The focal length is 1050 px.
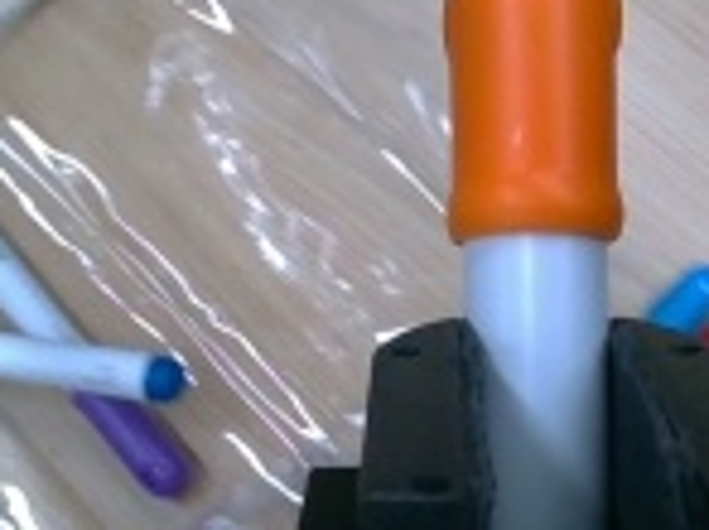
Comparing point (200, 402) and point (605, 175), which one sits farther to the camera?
point (200, 402)

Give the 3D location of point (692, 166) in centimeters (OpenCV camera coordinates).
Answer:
(12.3, -3.6, 37.3)

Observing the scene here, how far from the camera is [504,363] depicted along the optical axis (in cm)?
10.7

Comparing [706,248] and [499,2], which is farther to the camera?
[706,248]

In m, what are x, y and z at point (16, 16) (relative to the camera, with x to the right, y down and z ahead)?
(-0.125, -0.093, 0.414)

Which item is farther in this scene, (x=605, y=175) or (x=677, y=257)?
(x=677, y=257)

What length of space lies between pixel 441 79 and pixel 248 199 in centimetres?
8.5

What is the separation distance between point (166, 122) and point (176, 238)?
0.153 ft

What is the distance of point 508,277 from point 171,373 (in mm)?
235

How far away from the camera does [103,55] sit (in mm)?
408

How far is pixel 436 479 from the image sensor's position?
0.077m

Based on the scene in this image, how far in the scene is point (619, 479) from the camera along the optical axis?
0.319ft

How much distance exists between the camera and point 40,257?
37.9cm

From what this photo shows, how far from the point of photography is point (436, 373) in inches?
3.77

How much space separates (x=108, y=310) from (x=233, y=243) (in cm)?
4.9

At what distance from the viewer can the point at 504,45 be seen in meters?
0.113

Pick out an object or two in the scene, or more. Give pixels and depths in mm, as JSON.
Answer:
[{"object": "orange-capped marker", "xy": [537, 190], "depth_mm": 108}]

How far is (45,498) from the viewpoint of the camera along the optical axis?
34.6 centimetres
